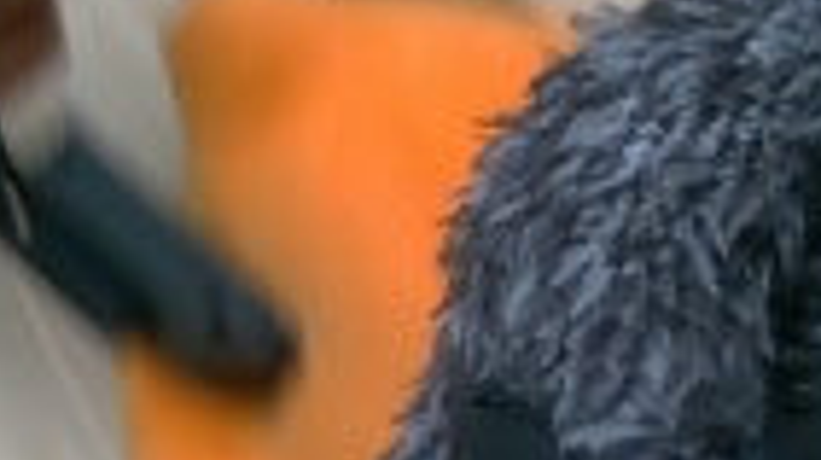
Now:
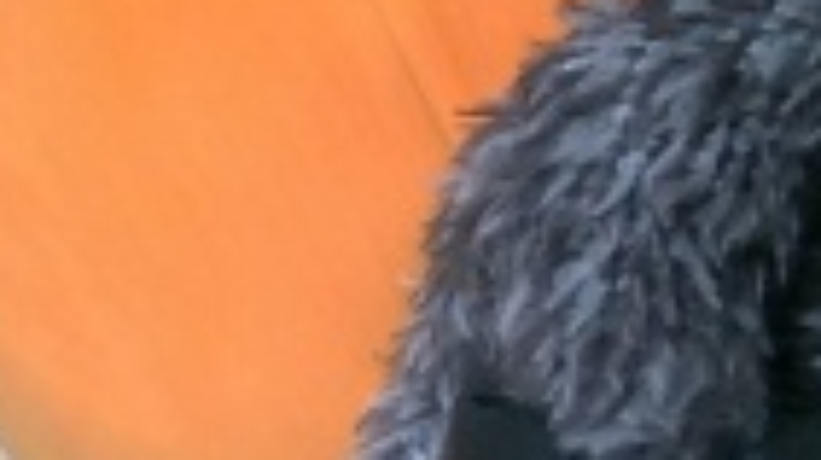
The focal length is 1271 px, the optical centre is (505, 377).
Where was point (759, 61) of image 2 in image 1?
moved
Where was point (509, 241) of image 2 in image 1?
moved
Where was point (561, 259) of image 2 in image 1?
moved
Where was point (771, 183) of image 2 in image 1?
moved
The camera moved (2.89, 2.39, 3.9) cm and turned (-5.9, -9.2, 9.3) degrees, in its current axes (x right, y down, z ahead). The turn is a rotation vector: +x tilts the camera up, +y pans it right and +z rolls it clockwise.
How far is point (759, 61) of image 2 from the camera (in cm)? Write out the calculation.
Same point in image 1: it moved, so can't triangulate
Depth by eye ≈ 9.9 cm
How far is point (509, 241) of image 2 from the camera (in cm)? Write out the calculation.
Same point in image 1: it moved, so can't triangulate
Depth by eye ≈ 9.8 cm
